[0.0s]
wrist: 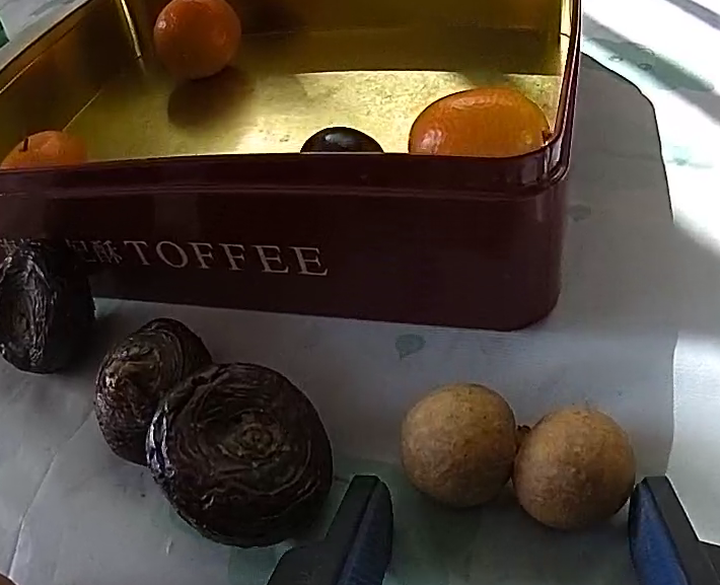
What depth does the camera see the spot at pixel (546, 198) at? 12.5 cm
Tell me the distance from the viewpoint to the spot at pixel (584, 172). 18.9 cm
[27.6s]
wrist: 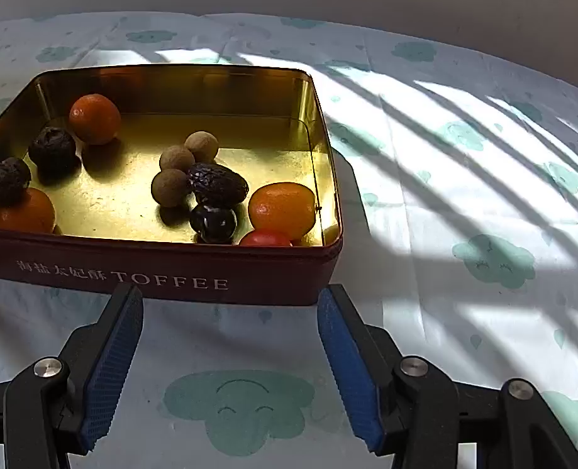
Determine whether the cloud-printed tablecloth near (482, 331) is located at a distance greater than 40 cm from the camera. no
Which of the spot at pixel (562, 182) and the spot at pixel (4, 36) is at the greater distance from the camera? the spot at pixel (4, 36)
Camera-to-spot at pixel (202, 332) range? 19.5 cm
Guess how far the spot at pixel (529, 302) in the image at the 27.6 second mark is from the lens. 22.6 cm
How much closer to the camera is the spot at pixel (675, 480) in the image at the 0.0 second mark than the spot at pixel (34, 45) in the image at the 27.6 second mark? 28.5 cm
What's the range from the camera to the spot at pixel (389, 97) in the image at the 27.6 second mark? 36.8 cm
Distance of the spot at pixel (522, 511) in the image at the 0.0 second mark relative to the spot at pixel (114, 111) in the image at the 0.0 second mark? 26.2 cm
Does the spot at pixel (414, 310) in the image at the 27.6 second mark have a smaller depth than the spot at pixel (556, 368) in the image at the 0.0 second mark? no
